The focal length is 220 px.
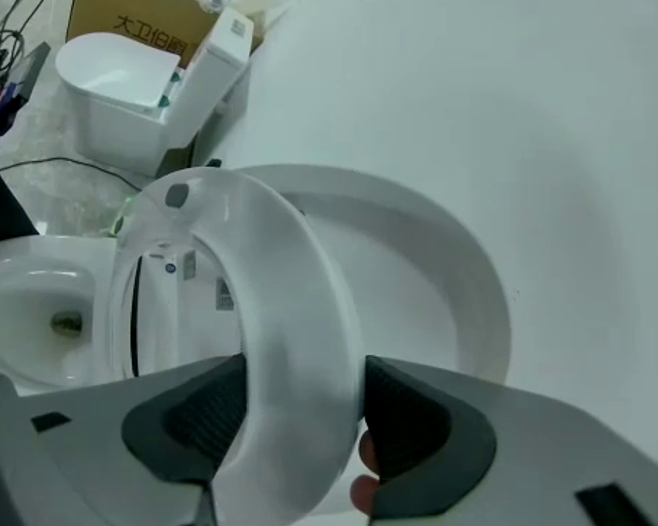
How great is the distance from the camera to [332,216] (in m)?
0.233

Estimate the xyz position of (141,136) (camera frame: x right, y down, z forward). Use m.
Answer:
(-0.686, -0.469, 0.565)

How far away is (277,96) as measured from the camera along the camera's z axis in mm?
483

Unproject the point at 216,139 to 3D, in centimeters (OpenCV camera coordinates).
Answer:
(-44.4, -49.7, 73.2)

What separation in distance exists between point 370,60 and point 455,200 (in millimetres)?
313

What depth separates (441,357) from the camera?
0.171 meters

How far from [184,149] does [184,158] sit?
0.163ft

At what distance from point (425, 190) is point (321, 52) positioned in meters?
0.462

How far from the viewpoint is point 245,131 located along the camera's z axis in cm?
57.1

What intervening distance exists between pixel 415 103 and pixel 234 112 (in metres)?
0.728

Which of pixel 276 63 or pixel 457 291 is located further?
pixel 276 63

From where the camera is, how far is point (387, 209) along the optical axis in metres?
0.200

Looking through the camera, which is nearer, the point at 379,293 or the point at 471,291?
the point at 471,291

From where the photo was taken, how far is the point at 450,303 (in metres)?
0.174

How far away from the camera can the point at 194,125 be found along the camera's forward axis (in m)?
0.592

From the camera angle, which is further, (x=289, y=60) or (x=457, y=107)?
(x=289, y=60)

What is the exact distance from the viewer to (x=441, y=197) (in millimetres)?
219

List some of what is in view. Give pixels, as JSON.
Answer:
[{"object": "bowl", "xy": [25, 309]}]
